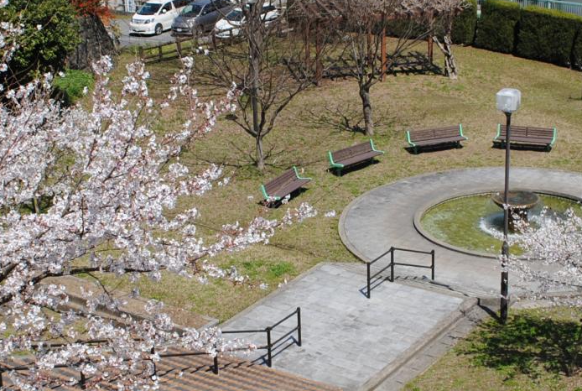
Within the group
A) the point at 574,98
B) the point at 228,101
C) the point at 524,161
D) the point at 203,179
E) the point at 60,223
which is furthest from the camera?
the point at 574,98

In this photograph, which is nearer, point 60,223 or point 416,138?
point 60,223

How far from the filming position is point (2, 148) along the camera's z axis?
10322 mm

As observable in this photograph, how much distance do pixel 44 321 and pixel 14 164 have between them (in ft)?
6.07

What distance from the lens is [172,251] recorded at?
992cm

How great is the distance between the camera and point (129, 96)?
89.4 ft

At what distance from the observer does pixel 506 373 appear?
15577 mm

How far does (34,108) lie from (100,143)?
2.47 m

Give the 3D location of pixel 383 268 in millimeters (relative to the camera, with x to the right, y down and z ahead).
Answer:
(1798, 1418, 19493)

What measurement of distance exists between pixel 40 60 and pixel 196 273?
17066mm

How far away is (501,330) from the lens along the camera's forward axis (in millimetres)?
16989

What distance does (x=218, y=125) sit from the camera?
90.5 feet

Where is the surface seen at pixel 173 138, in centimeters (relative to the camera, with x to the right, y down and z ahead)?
(-137, -67, 1178)

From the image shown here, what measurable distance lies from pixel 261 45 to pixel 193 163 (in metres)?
3.52

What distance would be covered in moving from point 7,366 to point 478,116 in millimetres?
19658

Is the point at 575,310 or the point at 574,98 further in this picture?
the point at 574,98

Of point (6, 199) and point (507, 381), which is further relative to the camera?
point (507, 381)

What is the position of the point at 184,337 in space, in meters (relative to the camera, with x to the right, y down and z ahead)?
(-1.11, 1.50, 10.67)

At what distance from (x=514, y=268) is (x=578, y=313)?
4.80ft

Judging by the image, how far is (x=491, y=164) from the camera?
24471mm

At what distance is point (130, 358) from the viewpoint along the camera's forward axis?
9.94 meters

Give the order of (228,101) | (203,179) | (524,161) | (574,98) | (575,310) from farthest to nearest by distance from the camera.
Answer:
(574,98) > (524,161) > (575,310) > (228,101) > (203,179)

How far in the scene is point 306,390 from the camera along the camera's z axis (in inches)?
581
